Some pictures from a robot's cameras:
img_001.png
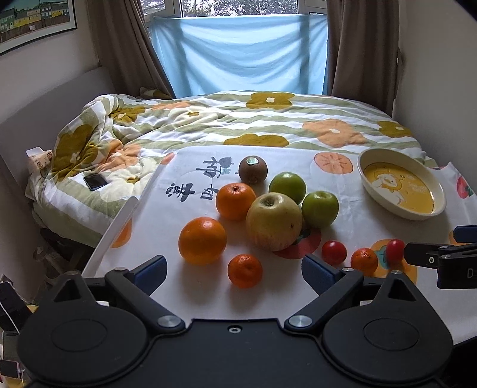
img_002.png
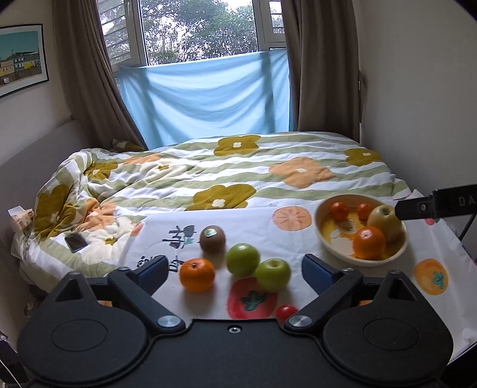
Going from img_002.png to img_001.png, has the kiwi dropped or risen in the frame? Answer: Risen
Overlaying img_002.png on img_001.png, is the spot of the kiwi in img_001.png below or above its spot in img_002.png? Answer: Above
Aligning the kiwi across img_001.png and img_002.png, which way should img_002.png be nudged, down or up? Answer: Up
